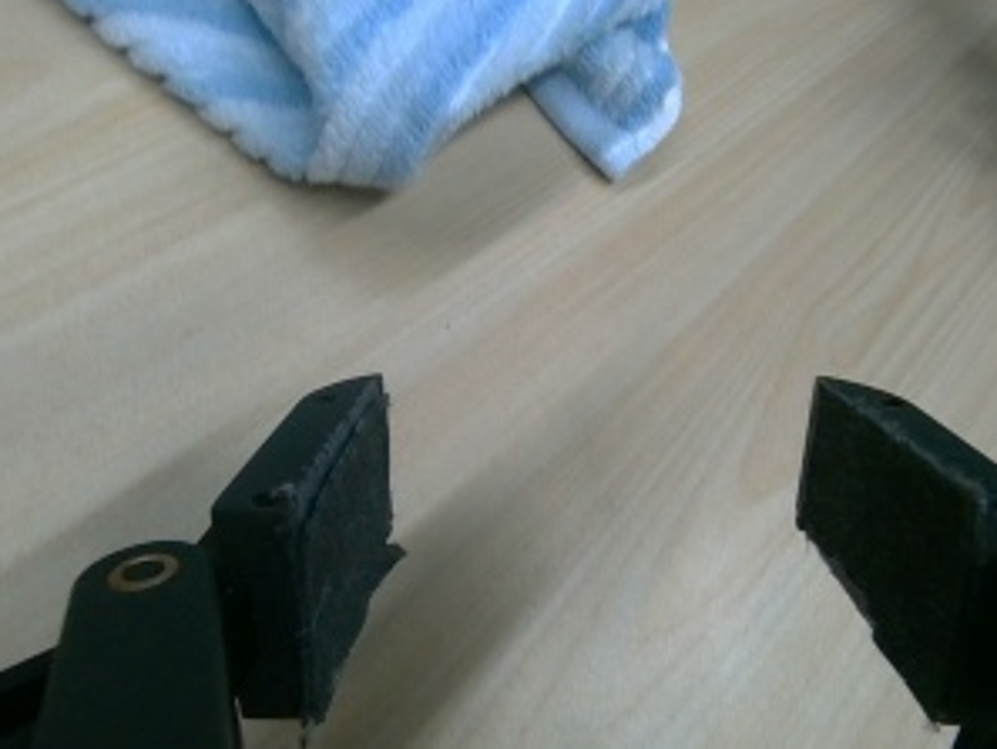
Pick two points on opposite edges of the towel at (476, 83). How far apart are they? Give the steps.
True size ≈ 12.3 cm
Opposite edges: (166, 83), (679, 83)
Apparent size = 679 - 166 = 513 px
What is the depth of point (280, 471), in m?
0.075
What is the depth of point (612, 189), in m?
0.193
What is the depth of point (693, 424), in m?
0.171
